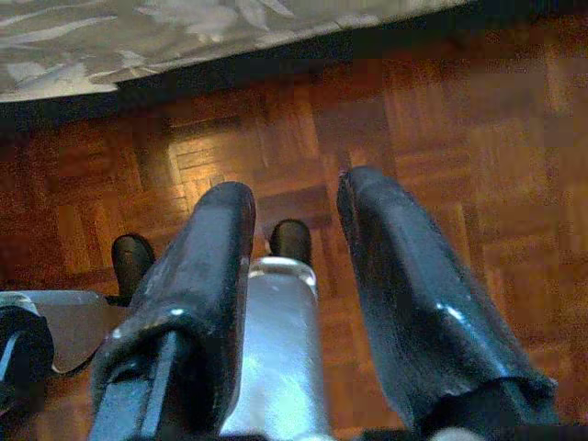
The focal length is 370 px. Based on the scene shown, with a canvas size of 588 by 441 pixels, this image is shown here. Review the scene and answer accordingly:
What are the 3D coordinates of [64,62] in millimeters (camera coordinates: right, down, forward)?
(-268, -186, 433)

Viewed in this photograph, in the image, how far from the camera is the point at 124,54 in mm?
442

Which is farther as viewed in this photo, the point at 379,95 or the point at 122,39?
the point at 379,95

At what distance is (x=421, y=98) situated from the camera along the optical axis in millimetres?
652

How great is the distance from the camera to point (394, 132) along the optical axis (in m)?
0.660

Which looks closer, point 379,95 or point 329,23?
point 329,23

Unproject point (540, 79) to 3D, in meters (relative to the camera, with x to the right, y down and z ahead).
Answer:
(0.447, -0.248, 0.645)

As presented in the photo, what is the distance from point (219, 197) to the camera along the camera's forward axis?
3.19 inches

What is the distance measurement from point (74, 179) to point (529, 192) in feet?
2.795

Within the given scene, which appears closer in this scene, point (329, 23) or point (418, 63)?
point (329, 23)

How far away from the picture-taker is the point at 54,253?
2.312 ft

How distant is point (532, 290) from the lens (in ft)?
2.282

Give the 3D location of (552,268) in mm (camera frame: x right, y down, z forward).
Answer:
(499, 96, 688)

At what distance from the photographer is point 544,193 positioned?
671mm

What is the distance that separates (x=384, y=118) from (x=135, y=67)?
0.414 meters

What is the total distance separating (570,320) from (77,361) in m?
0.823

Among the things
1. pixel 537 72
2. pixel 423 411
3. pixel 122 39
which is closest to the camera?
pixel 423 411

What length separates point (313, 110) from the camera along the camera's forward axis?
2.161 ft

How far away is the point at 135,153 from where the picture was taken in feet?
2.224

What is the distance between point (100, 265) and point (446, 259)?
2.479 ft

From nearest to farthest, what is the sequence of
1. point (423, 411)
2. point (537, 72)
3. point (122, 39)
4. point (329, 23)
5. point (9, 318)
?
1. point (423, 411)
2. point (9, 318)
3. point (122, 39)
4. point (329, 23)
5. point (537, 72)

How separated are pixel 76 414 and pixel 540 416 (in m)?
0.888

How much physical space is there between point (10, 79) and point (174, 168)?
10.97 inches
